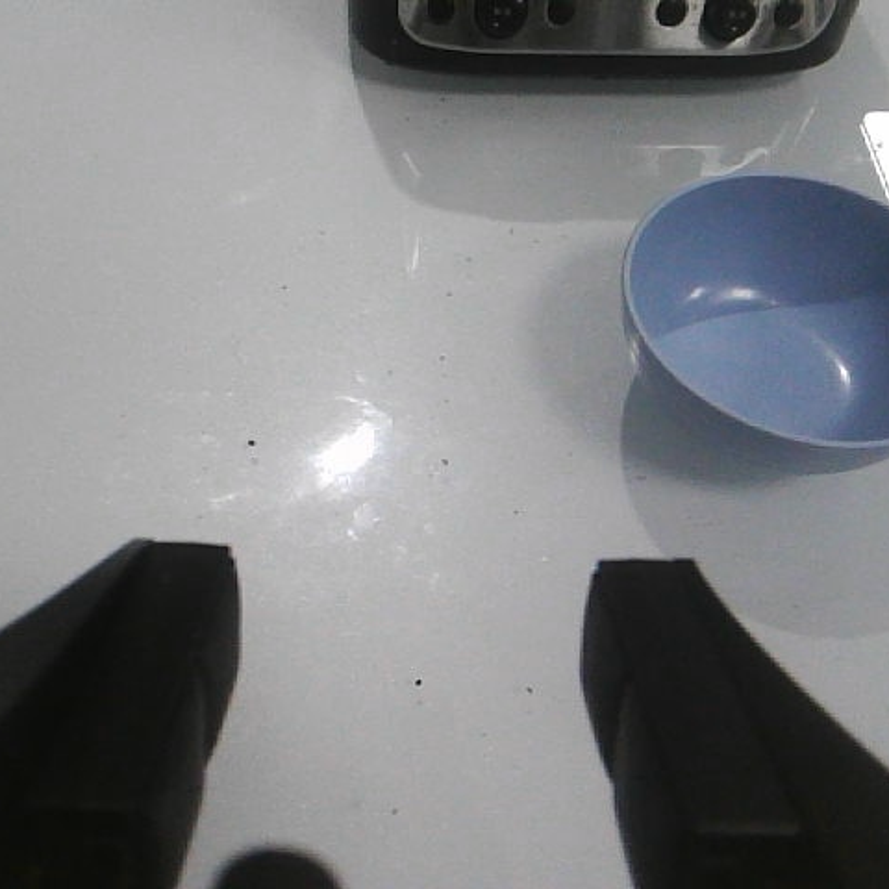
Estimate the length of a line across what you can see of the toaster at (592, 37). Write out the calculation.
Real span ≈ 25.2 cm
Opposite edges: (356, 37), (843, 37)
Span in the image = 843 - 356 = 487 px
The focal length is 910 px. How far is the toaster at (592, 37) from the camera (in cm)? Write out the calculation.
Distance = focal length · real span / span in the image = 910 · 25.2 / 487 = 47.1 cm
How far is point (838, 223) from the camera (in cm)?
38.0
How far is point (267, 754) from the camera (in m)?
0.298
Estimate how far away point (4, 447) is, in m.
0.361
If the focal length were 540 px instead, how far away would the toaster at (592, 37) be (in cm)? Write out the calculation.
Distance = focal length · real span / span in the image = 540 · 25.2 / 487 = 27.9 cm
